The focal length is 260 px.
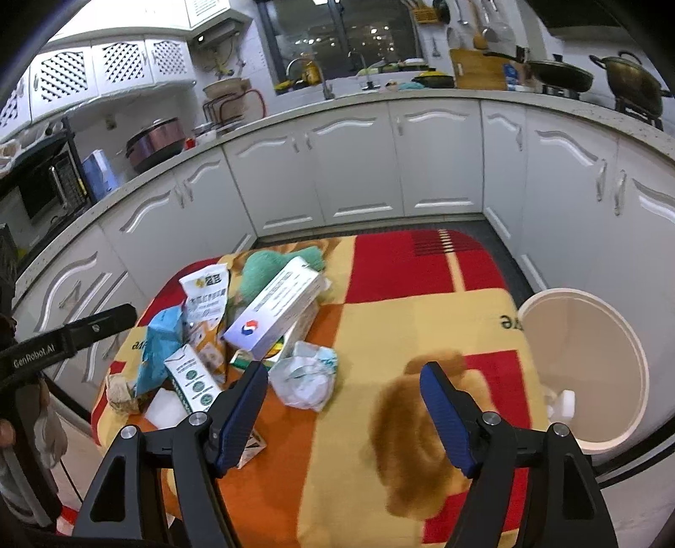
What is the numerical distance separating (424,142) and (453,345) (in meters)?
1.220

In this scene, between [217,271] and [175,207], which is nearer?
[217,271]

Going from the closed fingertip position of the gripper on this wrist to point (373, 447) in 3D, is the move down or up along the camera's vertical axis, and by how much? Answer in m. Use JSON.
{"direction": "down", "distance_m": 0.075}

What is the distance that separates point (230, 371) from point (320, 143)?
1239 mm

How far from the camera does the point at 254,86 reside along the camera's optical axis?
4.304 feet

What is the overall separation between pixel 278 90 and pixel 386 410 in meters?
1.986

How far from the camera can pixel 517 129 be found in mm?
630

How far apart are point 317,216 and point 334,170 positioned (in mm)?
305

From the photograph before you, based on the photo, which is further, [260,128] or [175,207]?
[260,128]

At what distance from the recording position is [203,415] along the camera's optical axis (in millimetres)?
73

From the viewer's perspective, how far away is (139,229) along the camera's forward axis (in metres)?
0.709

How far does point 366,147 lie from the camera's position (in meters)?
1.137

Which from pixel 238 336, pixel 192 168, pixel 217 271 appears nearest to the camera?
pixel 238 336

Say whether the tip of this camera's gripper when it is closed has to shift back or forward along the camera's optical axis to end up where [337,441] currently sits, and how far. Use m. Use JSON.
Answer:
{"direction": "forward", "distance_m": 0.053}

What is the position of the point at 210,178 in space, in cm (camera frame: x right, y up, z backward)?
(-66.0, 61.7, -110.9)

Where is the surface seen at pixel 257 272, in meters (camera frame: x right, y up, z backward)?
(-0.091, 0.030, -0.276)

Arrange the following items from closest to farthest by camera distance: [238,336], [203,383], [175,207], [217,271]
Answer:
[203,383]
[238,336]
[217,271]
[175,207]

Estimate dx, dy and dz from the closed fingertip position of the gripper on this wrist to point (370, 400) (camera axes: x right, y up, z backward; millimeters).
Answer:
(24, -47, -74)

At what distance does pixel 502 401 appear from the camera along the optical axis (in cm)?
17.0

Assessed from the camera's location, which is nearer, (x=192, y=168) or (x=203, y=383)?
(x=203, y=383)

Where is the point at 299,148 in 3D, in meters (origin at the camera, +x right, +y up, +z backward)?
(-0.208, 0.782, -1.170)

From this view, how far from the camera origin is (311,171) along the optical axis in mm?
1257

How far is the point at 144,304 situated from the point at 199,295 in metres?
0.690

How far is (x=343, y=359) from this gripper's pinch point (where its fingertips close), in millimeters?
112

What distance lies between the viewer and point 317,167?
1240mm

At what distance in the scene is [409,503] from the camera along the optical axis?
13.4 centimetres

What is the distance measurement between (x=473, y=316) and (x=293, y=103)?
72.78 inches
